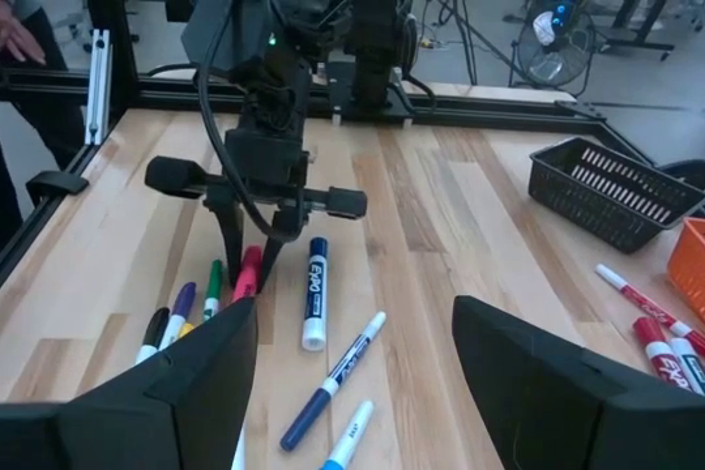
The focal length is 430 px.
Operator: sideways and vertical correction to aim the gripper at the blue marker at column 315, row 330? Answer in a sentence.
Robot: The offset is 0.4in to the left and 5.0in down.
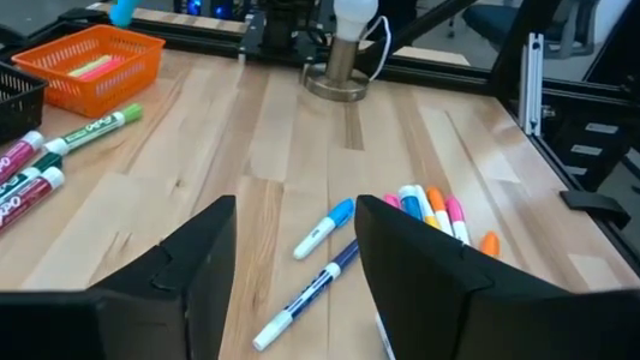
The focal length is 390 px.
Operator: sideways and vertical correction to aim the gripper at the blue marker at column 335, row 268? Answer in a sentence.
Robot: The offset is 1.8in to the right and 5.4in down.
